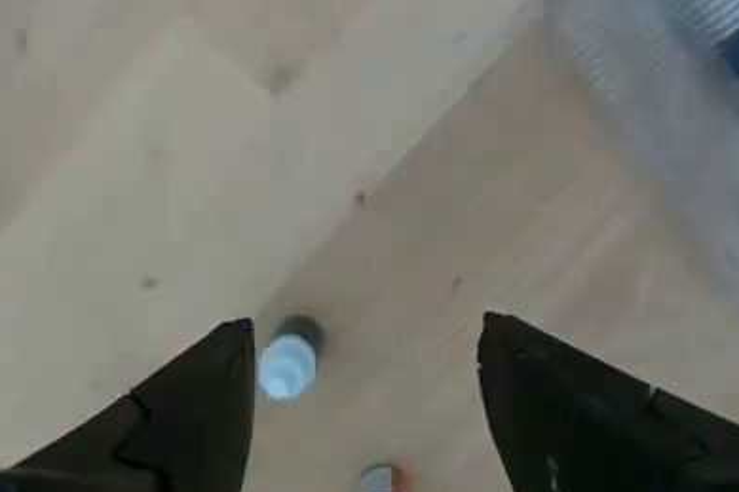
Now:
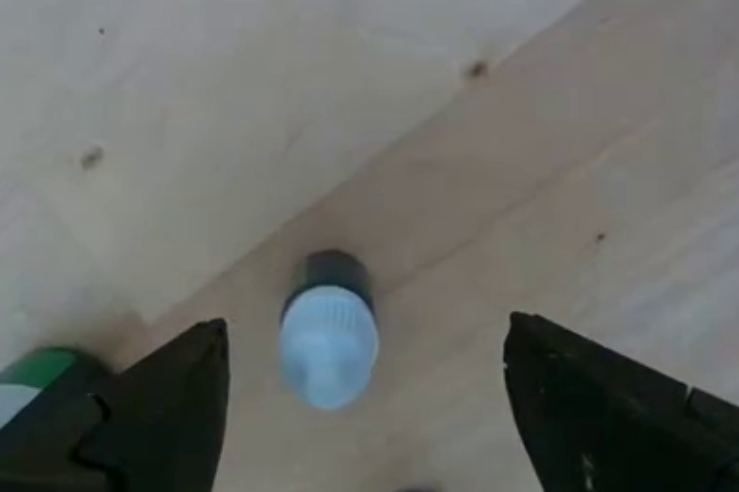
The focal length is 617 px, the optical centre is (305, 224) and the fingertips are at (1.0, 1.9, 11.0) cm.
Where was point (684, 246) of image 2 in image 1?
[512, 279]
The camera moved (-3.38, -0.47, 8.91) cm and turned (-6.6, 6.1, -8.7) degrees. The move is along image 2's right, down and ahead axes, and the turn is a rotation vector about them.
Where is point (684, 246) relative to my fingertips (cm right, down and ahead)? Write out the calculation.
Match in image 1: (512, 279)
Lens distortion: small
Without the rotation = (512, 279) rotated by (6.6, -6.1, 8.7) degrees = (435, 232)
Shift in x = 435 − 684 = -249 px
Pixels from centre = 435 − 305 = 130 px
Depth = (focal length × move right − pixels from centre × move ahead) / shift = (617 × (-3.38) − 130 × 8.91) / (-249) = (-2085.46 − 1158.3) / (-249) = -3243.76 / (-249) = 13.0 cm
Right of the camera = (x − centre x) × depth / focal length = (684 − 305) × 13.0 / 617 = 8.0 cm
Down from the camera = (y − centre y) × depth / focal length = (246 − 224) × 13.0 / 617 = 0.5 cm
From the fingertips = (right, down, depth) − fingertips = (8.0, 0.5, 13.0) − (1.0, 1.9, 11.0) = (7.0, -1.4, 2.0) cm
Would closing now pinch that exact spot? no
